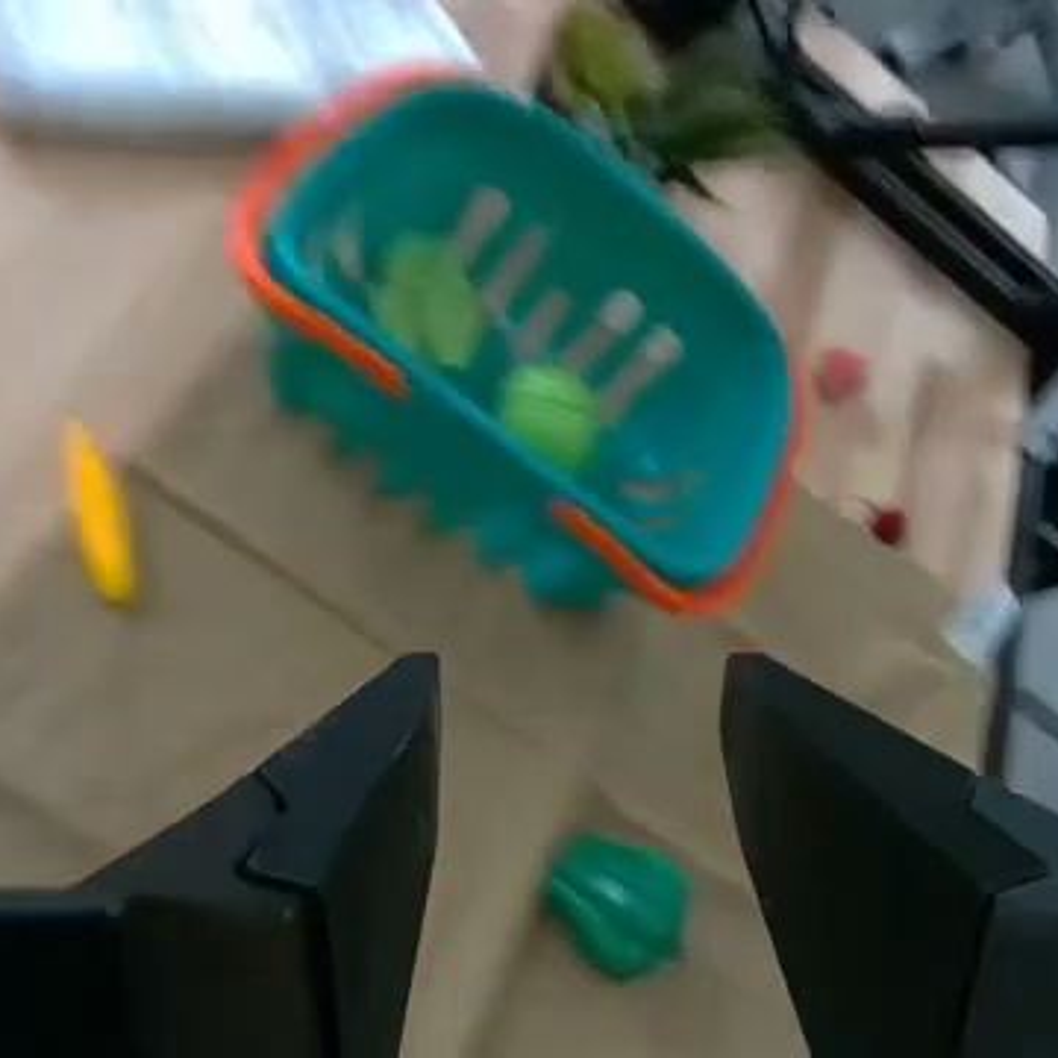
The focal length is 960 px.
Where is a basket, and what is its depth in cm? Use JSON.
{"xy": [718, 480], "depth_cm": 43.0}
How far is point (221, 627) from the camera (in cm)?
35.8
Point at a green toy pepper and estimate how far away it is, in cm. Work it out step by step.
Pixel: (612, 883)
Edge pixels: (544, 889), (683, 928)
Apparent span = sqrt((683 - 544)**2 + (928 - 889)**2) = 144 px
Physical span ~ 5.4 cm
Distance = focal length * physical span / apparent span = 960 * 5.4 / 144 = 36.0 cm
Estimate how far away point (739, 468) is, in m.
0.421
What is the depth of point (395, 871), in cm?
7.9
